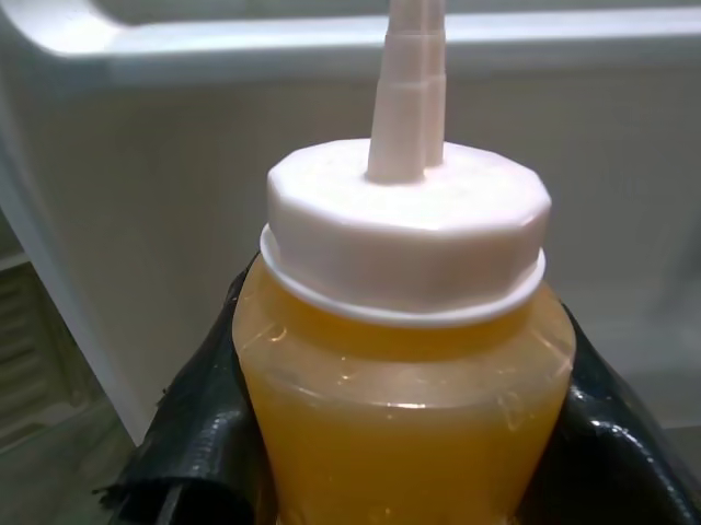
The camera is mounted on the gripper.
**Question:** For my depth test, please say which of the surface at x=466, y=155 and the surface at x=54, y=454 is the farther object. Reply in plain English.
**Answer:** The more distant is the surface at x=54, y=454.

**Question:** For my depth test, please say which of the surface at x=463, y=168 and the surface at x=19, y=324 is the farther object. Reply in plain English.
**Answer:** The more distant is the surface at x=19, y=324.

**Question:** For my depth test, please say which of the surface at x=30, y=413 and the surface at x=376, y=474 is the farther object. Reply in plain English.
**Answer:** The more distant is the surface at x=30, y=413.

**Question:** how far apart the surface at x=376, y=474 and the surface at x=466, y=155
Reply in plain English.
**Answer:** Just about 0.048 m.

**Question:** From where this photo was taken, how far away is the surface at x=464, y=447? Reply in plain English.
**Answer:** 0.052 m from the camera.

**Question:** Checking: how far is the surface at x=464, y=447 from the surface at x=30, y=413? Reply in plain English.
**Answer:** Estimated: 0.487 m.

